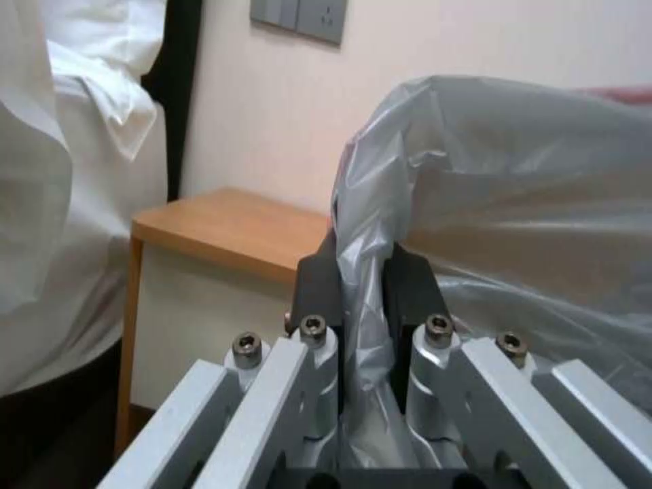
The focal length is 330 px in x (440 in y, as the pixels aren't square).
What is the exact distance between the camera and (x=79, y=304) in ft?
1.226

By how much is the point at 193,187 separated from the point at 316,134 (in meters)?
0.256

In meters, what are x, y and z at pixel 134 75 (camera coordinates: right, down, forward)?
(-0.271, -0.180, 0.478)

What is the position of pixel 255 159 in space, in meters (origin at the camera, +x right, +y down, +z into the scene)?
(-0.135, -0.121, 0.654)

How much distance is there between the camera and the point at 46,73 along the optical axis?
0.611 feet

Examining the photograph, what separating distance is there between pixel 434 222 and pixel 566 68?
2.160ft

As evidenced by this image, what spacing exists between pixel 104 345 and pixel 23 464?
114 millimetres

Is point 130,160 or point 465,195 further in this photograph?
point 130,160

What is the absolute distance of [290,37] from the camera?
62.0 centimetres

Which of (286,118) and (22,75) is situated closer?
(22,75)

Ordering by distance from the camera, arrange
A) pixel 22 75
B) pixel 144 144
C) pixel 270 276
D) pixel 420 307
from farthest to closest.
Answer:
pixel 144 144
pixel 270 276
pixel 22 75
pixel 420 307

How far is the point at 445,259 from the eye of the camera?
0.526ft

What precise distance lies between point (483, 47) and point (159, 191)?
60.7 cm

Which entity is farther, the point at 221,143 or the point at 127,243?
the point at 221,143

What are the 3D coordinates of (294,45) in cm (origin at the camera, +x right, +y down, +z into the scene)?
(-5.6, -27.4, 62.2)

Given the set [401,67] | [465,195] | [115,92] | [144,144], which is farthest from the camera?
[401,67]

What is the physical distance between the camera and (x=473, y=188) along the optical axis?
139 mm

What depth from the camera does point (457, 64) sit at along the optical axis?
62.3 cm

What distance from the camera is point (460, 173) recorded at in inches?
5.31

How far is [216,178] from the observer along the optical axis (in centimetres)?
66.1

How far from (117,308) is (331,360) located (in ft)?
1.475

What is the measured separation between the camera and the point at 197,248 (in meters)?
0.319

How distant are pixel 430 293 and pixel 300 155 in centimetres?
56.5
